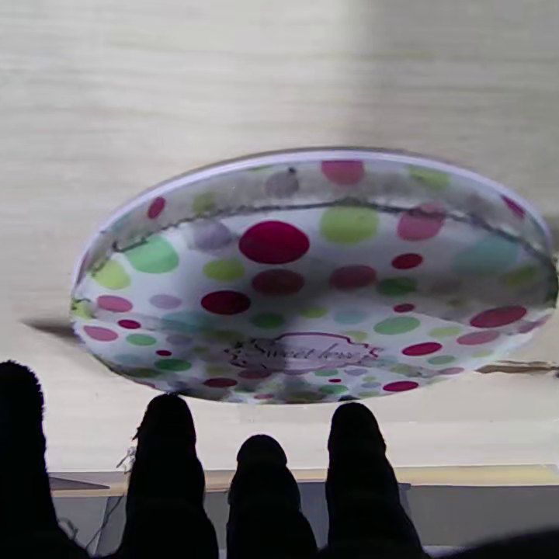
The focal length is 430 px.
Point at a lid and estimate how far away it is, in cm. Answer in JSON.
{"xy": [306, 280], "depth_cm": 7.6}
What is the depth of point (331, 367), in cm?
11.7
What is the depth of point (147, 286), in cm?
9.6
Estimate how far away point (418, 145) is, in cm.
7.8
